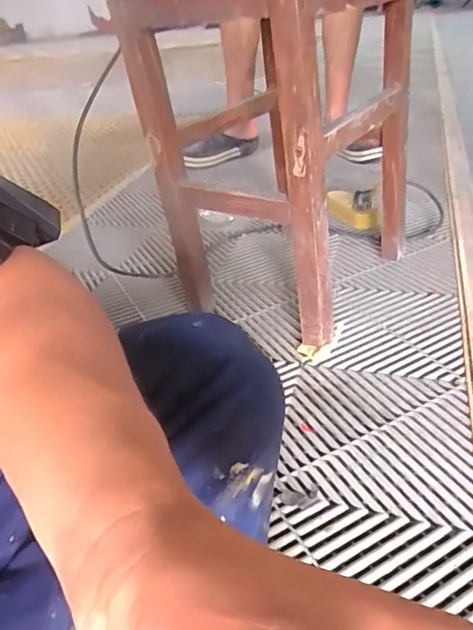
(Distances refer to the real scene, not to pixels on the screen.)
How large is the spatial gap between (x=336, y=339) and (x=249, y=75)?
3.449 feet

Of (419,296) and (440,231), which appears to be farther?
(440,231)

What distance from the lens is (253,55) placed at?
1355 millimetres

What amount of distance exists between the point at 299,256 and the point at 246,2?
0.900ft

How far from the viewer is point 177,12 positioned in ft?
1.697

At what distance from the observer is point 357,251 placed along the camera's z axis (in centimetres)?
92.1

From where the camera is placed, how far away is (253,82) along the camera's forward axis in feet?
4.853

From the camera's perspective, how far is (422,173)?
1364mm

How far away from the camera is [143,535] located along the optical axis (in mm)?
134

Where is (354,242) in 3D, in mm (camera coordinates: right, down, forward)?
(226, -138, 957)

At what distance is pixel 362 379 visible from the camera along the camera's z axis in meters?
0.640

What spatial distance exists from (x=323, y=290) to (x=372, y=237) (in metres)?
0.394

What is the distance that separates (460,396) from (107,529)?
1.764 ft

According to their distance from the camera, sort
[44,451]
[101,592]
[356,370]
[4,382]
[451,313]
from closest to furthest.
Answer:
1. [101,592]
2. [44,451]
3. [4,382]
4. [356,370]
5. [451,313]

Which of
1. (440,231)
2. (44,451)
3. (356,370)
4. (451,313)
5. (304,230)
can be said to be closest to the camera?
(44,451)

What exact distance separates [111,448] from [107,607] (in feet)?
0.161

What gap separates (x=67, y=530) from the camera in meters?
0.158

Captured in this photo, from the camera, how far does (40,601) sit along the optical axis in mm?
240

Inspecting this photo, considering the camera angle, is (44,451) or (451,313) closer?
(44,451)

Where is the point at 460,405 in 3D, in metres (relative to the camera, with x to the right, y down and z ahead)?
(0.256, 0.103, 0.579)

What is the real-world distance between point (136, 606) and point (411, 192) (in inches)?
40.08

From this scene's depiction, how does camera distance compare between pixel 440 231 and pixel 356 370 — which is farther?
pixel 440 231

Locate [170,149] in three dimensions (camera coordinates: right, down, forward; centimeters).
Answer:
(-8.6, -21.5, 64.6)
